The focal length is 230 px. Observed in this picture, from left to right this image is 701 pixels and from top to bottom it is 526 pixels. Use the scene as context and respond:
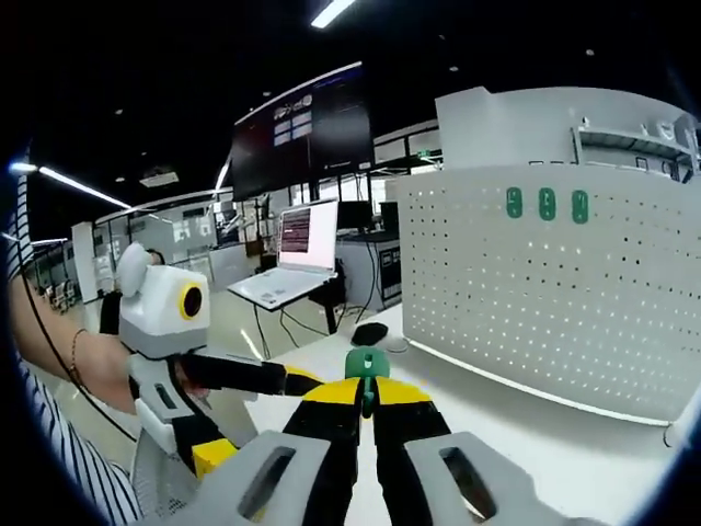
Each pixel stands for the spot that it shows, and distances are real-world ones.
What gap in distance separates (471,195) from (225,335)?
8.591 feet

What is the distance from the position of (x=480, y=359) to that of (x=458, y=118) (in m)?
3.013

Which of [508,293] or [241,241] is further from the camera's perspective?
[241,241]

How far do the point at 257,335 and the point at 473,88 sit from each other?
3886mm

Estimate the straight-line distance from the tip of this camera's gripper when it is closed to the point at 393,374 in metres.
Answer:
0.334

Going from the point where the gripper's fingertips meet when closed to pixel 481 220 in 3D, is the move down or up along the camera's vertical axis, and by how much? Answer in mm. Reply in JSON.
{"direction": "up", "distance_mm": 132}

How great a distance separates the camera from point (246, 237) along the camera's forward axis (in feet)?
14.638

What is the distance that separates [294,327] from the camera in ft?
7.565

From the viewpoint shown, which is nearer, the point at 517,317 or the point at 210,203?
the point at 517,317

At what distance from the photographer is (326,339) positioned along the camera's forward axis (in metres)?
0.578

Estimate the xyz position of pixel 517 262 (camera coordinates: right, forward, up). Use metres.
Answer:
(0.229, 0.293, 0.010)

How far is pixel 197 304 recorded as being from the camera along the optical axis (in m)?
0.141

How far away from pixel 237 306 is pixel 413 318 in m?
3.142

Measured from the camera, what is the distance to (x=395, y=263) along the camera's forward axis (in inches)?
99.48

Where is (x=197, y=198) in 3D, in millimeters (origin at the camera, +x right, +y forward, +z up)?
(-4179, 4512, 1764)

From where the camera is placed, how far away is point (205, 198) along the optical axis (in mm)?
4633

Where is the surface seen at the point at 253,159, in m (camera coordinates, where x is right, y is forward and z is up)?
(-0.407, 0.712, 0.403)

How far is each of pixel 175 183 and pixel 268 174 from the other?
581.9cm

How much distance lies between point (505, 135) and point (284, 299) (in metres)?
2.837

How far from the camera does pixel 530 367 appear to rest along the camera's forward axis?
0.955 feet

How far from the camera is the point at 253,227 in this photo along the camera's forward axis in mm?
4356

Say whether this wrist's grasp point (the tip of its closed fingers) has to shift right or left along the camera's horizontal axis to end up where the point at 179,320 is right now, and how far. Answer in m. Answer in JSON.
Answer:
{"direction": "left", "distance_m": 0.140}

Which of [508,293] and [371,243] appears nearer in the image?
[508,293]

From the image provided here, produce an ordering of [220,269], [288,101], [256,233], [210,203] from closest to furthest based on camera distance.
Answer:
[288,101] → [220,269] → [256,233] → [210,203]

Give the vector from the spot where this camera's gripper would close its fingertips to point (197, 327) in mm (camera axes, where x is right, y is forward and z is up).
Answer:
(-142, 16, 10)

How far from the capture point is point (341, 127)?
0.550 m

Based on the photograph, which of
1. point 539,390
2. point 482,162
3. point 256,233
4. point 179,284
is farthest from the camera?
point 256,233
